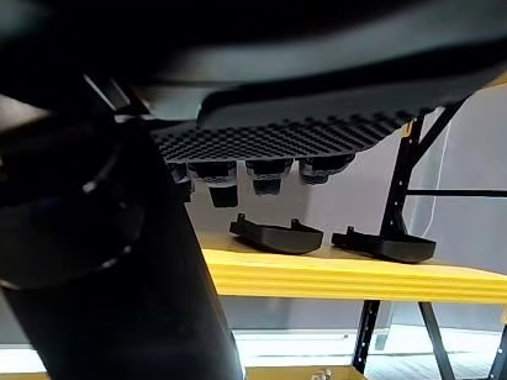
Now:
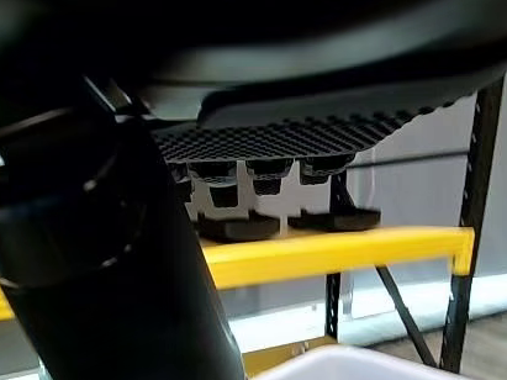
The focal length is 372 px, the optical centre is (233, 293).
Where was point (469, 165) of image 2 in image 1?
out of view
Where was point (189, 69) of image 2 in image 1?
on the gripper
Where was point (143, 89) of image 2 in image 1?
on the gripper
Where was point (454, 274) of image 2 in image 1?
out of view
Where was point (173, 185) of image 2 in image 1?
on the gripper
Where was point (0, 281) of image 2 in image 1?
on the gripper
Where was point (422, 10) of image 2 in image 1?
on the gripper
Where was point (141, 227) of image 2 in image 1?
on the gripper
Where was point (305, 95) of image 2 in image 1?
on the gripper
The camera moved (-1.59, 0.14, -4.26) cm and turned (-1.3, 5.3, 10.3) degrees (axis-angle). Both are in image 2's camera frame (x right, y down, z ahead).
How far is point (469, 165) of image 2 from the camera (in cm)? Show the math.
Same point in image 1: out of view, so can't triangulate
Estimated depth ≈ 74.6 cm
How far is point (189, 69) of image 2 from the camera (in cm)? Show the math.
Same point in image 1: it moves with the camera, so can't triangulate
Estimated depth ≈ 5.2 cm
